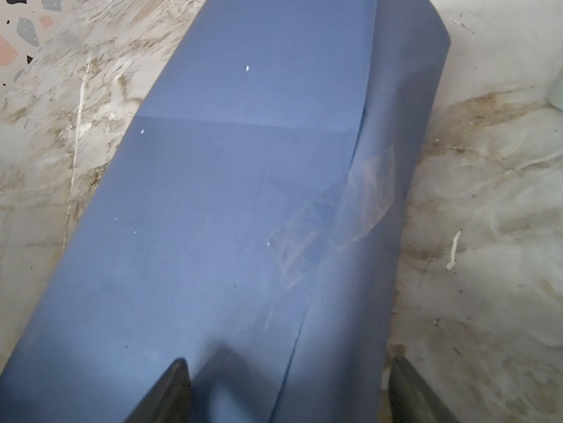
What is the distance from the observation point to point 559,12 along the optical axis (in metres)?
0.168

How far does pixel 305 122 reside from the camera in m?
0.116

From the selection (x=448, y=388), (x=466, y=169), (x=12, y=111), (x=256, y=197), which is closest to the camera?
(x=256, y=197)

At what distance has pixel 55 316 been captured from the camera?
0.440ft

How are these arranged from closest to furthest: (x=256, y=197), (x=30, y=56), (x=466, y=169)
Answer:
(x=256, y=197) → (x=466, y=169) → (x=30, y=56)

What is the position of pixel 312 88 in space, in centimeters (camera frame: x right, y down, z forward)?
(1.2, -4.3, 11.9)

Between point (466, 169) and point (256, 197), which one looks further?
point (466, 169)

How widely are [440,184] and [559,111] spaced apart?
0.212 ft

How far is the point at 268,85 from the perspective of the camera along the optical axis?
13.0 cm

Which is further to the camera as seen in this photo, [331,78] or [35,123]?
[35,123]

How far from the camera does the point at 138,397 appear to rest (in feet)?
0.352

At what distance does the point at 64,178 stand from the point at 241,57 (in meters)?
0.266

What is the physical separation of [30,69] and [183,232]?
1.723ft

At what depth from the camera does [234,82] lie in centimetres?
14.0

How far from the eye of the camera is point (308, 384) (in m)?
0.085

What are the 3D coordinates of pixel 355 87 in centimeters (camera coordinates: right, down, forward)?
(2.6, -4.1, 11.1)

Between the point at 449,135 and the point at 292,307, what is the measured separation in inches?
5.28

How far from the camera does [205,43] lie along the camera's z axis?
15.9 cm

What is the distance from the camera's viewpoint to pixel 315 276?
0.307ft

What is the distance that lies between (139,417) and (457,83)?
203 mm

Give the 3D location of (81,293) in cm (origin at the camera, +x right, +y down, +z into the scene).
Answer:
(-8.0, 3.0, 13.4)

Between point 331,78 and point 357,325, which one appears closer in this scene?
point 357,325

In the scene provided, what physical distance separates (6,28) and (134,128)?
1.802 feet
